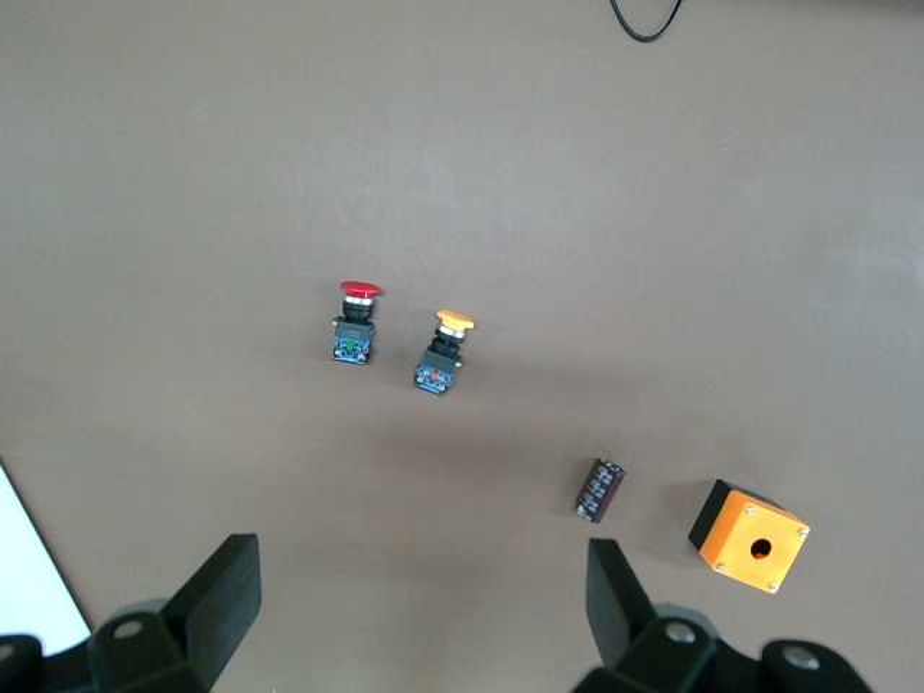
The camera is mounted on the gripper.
Input: Please give the horizontal and the vertical move that line up the jaws with the red-capped button.
a. 8.6 centimetres right; 7.3 centimetres down
b. 8.6 centimetres left; 7.3 centimetres down
c. 8.6 centimetres left; 7.3 centimetres up
d. 8.6 centimetres right; 7.3 centimetres up
Output: c.
